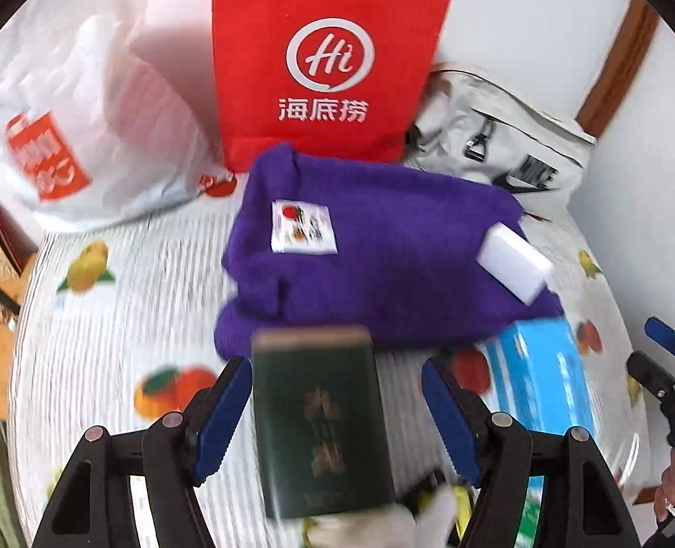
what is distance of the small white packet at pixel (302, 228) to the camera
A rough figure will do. 29 cm
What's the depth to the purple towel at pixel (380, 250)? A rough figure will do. 30 cm
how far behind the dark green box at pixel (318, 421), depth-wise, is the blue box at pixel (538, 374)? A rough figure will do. 4 cm
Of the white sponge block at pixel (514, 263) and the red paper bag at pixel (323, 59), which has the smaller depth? the red paper bag
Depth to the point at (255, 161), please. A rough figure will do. 30 cm
